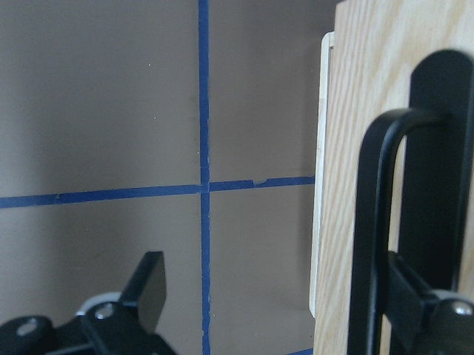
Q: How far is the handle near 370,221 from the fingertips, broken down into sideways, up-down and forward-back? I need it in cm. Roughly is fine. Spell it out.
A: four centimetres to the right; three centimetres up; two centimetres back
